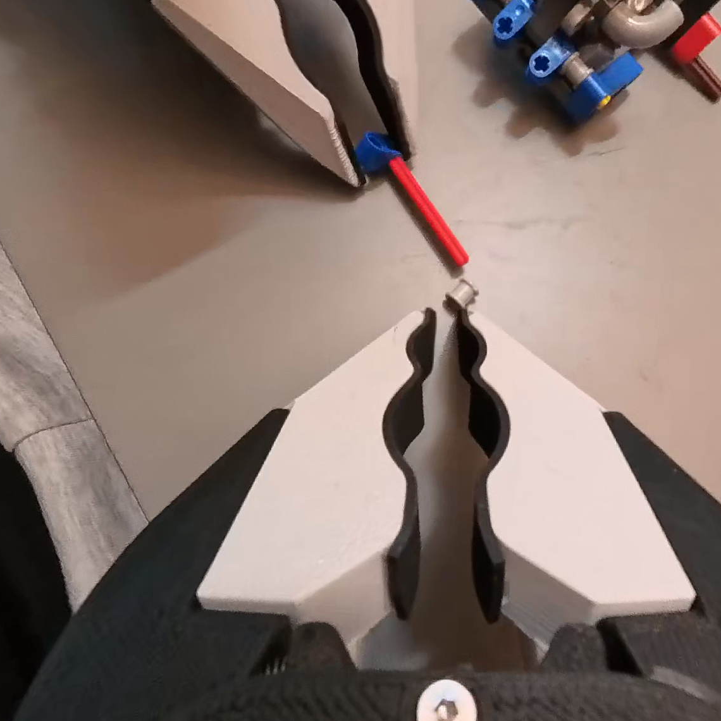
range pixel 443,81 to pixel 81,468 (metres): 0.187
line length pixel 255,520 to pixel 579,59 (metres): 0.154
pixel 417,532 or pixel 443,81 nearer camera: pixel 417,532
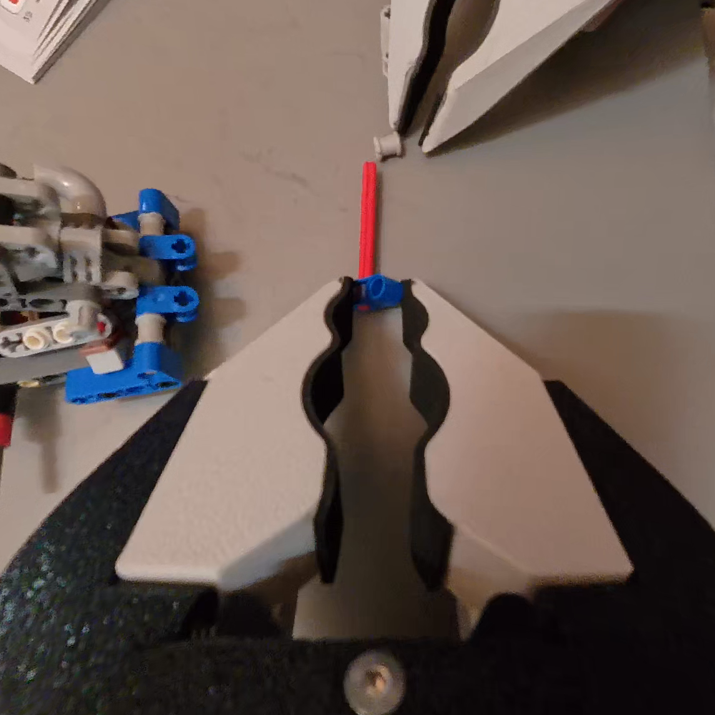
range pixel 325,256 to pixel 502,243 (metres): 0.056
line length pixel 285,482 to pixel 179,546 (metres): 0.016
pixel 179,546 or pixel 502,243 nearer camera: pixel 179,546
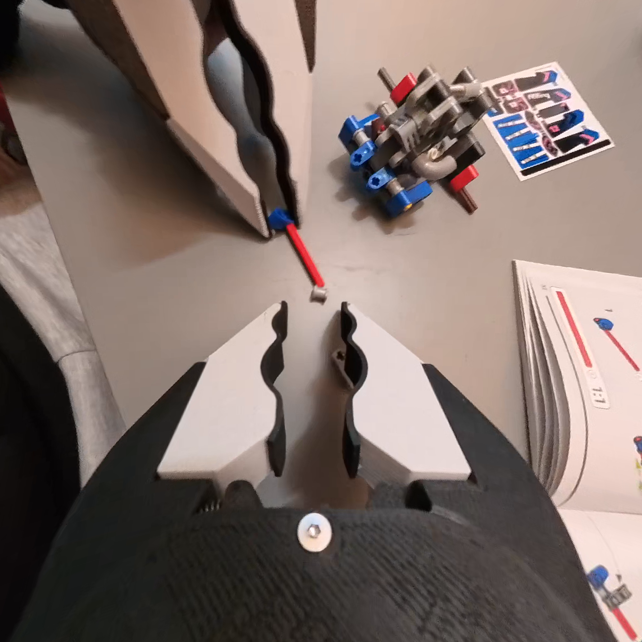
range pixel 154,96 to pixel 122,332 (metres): 0.103
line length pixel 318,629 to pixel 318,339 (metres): 0.121
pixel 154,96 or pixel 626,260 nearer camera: pixel 154,96
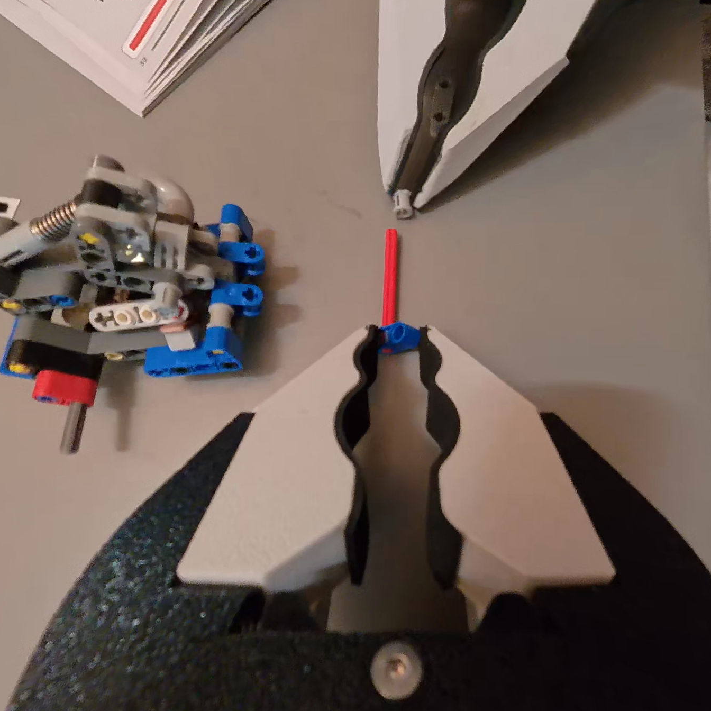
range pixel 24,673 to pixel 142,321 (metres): 0.111
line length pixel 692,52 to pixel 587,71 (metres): 0.046
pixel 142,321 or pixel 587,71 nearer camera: pixel 142,321
